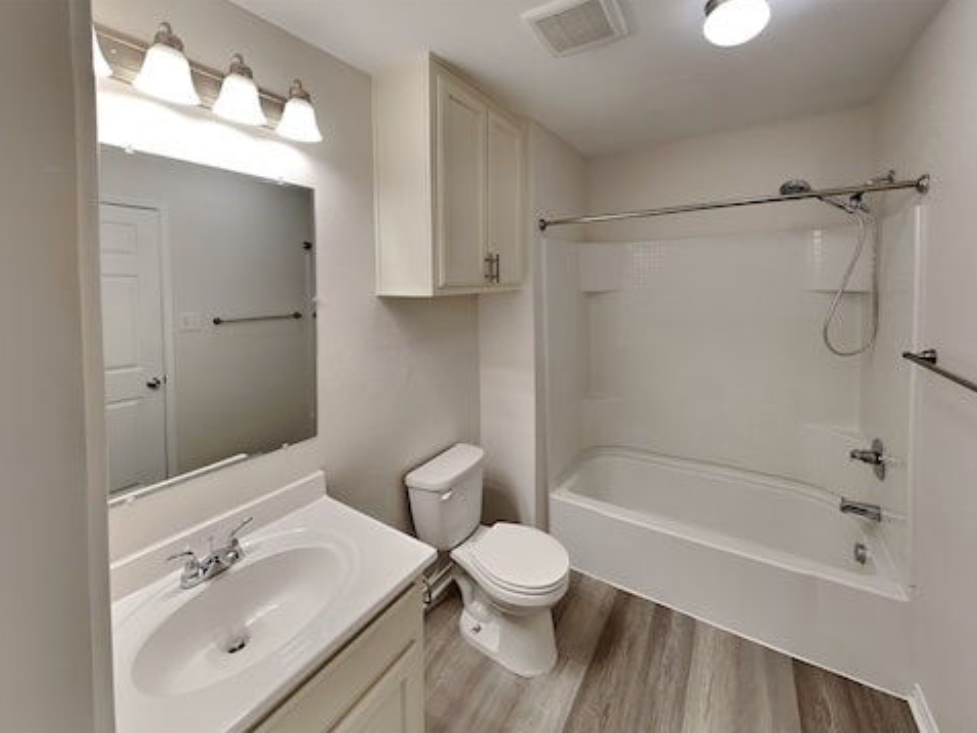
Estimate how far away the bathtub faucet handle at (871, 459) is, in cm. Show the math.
Edges: (879, 438), (879, 480)
Real size ≈ 17.5 cm
Apparent size = 480 - 438 = 42 px
Focal length ≈ 470 px
Distance = focal length × real size / apparent size = 470 × 17.5 / 42 = 195.8 cm
